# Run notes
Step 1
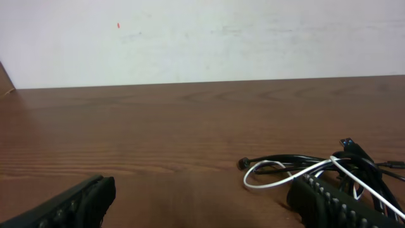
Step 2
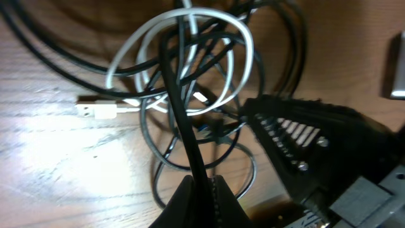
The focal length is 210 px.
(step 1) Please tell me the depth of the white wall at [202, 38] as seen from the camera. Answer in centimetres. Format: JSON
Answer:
{"estimate_cm": 54.0}
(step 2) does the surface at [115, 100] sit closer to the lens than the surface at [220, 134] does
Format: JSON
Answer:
{"estimate": true}
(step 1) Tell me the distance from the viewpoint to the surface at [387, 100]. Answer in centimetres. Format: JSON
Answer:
{"estimate_cm": 48.2}
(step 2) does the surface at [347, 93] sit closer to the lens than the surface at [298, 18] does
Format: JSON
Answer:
{"estimate": false}
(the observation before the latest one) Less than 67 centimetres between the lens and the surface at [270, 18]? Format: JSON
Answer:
{"estimate": true}
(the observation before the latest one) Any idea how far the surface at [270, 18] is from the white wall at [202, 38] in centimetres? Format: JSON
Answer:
{"estimate_cm": 17.9}
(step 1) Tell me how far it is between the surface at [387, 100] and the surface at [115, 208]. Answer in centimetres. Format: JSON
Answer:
{"estimate_cm": 61.3}
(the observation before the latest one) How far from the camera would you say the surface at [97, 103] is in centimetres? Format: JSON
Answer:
{"estimate_cm": 51.5}
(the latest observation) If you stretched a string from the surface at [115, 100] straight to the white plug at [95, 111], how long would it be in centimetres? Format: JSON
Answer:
{"estimate_cm": 1.6}
